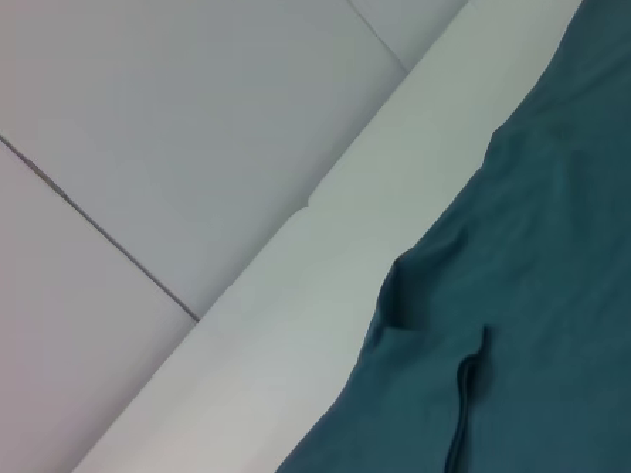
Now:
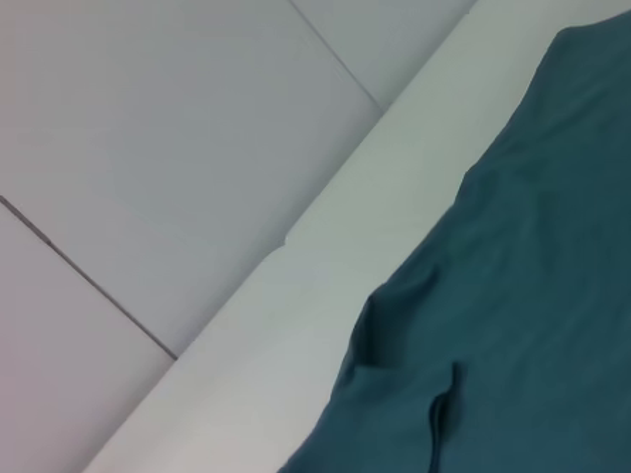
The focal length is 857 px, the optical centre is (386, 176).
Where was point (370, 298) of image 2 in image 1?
[396, 262]
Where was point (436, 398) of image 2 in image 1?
[464, 361]
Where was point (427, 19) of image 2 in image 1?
out of view
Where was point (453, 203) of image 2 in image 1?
[481, 165]
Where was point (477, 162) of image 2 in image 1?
[505, 122]
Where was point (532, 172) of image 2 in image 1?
[563, 132]
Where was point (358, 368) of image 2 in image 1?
[385, 331]
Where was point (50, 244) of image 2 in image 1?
[72, 204]
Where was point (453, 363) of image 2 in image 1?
[482, 325]
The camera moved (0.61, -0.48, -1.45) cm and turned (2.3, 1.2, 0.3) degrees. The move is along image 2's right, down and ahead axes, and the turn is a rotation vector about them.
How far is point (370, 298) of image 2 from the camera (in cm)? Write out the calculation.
Match in image 1: (396, 262)
Lens distortion: small
With the camera's turn undone = (396, 262) rotated by (-2.3, -1.2, -0.3) degrees = (379, 297)
Parallax in x = 379 - 370 = 9 px, too small to triangulate
Depth ≈ 62.3 cm
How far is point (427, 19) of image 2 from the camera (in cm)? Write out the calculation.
Match in image 1: out of view, so can't triangulate
Depth ≈ 109.6 cm
